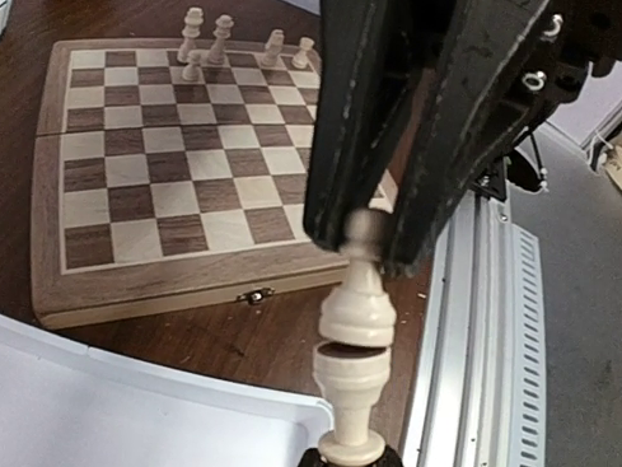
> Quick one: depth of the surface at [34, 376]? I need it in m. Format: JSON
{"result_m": 0.202}
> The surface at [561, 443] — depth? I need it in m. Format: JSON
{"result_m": 0.281}
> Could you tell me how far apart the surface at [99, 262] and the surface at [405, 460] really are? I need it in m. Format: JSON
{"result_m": 0.227}
